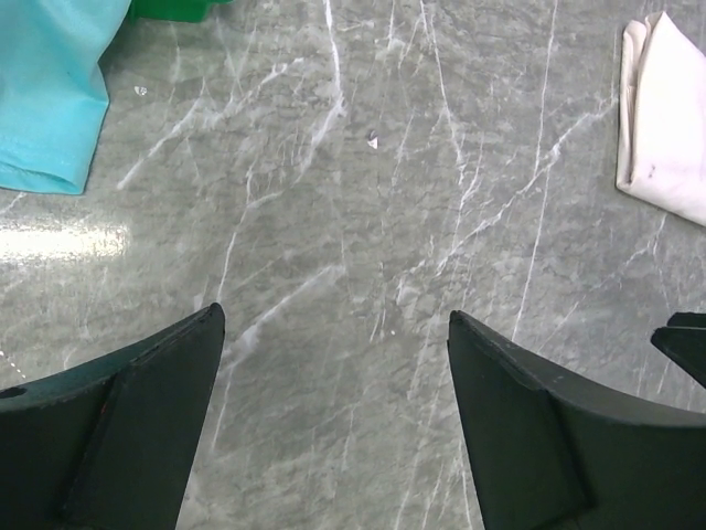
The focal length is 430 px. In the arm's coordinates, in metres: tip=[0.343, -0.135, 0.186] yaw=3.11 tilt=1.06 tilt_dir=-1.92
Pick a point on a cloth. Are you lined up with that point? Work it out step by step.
Cloth: at (55, 41)
Spot straight below the gripper: (225, 312)
Gap right in the picture ≈ -0.104 m
Gap up in the picture ≈ 0.142 m
Picture right, in the arm's axes = (cos(yaw), sin(yaw)) = (cos(3.11), sin(3.11)) = (-1.000, 0.032)
Picture up, in the arm's axes = (-sin(yaw), cos(yaw)) = (-0.032, -1.000)
Move = gap right * picture right + gap up * picture up = -0.104 * (-1.000, 0.032) + 0.142 * (-0.032, -1.000) = (0.099, -0.145) m
Goal = tip + move = (0.343, -0.135) + (0.099, -0.145) = (0.442, -0.280) m
Length of the move = sqrt(0.099^2 + (-0.145)^2) = 0.176 m
Lined up (within 0.02 m)? 0.176 >= 0.02, so no
